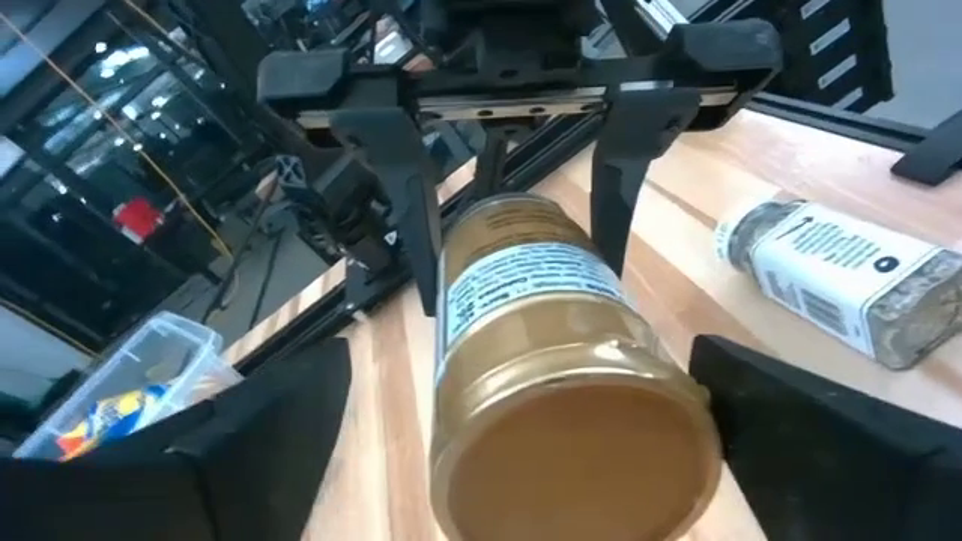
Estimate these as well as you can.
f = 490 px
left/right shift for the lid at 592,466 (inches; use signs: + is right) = 0.4
